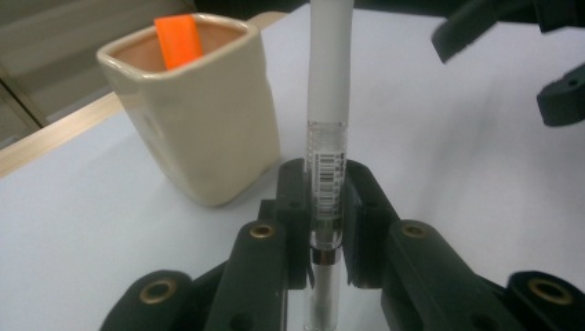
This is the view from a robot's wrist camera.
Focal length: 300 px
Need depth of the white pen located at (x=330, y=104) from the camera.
Depth: 8.4 centimetres.

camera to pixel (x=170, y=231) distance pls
21.2 centimetres from the camera.

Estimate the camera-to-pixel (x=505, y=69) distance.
32.3 centimetres from the camera.

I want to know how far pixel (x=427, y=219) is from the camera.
The depth is 19.9 centimetres.

